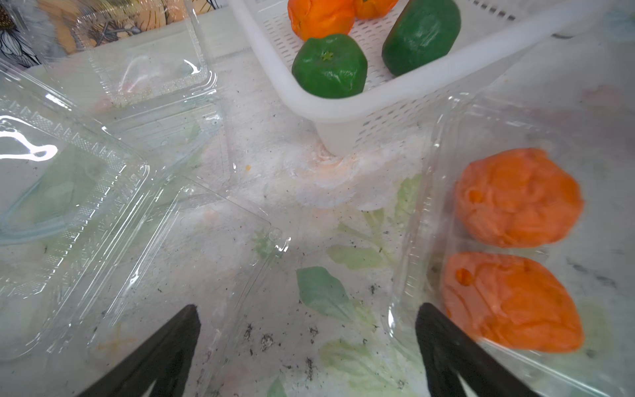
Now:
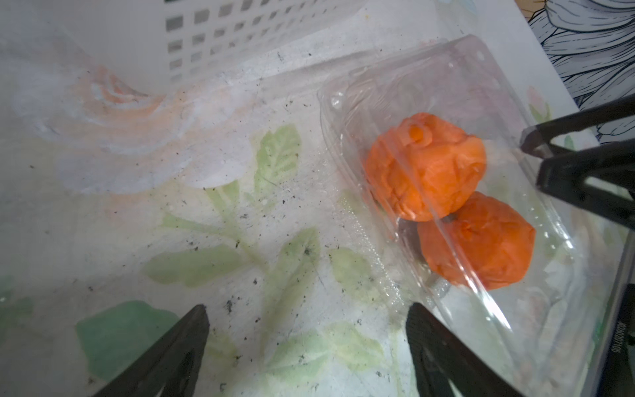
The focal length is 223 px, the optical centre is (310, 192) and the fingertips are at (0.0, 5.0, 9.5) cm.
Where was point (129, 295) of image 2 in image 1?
[319, 263]
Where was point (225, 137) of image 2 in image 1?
[377, 180]
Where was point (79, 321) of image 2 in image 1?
[297, 268]
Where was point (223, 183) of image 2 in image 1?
[373, 209]
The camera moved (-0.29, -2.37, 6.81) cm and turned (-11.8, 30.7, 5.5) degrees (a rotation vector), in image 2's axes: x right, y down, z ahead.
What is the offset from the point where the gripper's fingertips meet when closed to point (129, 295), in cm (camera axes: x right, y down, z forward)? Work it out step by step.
Match in image 1: (319, 263)
Lens distortion: small
With the camera's turn undone = (319, 263) rotated by (11.8, -30.7, -5.5) degrees = (197, 224)
Shift in y = 224 − 295 = -71 px
Pixels from centre = 224 − 192 = 32 px
Depth = (focal length × move down − pixels from centre × move ahead) / shift = (223 × (-2.37) − 32 × 6.81) / (-71) = (-528.51 − 217.92) / (-71) = -746.43 / (-71) = 10.5 cm
Right of the camera ≈ -8.5 cm
Down from the camera ≈ 4.6 cm
From the fingertips = (right, down, depth) − fingertips = (-8.5, 4.6, 10.5) − (0.0, 5.0, 9.5) = (-8.5, -0.4, 1.0) cm
Between the fingers? no
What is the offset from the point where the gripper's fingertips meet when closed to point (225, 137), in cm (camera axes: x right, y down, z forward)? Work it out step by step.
Match in image 1: (377, 180)
Lens distortion: small
With the camera's turn undone = (377, 180) rotated by (11.8, -30.7, -5.5) degrees = (251, 131)
Shift in x = 251 − 225 = 26 px
Pixels from centre = 251 − 310 = -59 px
Depth = (focal length × move right − pixels from centre × move ahead) / shift = (223 × (-0.29) − (-59) × 6.81) / 26 = (-64.67 − (-401.79)) / 26 = 337.12 / 26 = 13.0 cm
Right of the camera ≈ -5.0 cm
Down from the camera ≈ -3.0 cm
From the fingertips = (right, down, depth) − fingertips = (-5.0, -3.0, 13.0) − (0.0, 5.0, 9.5) = (-5.0, -8.0, 3.5) cm
Between the fingers? no
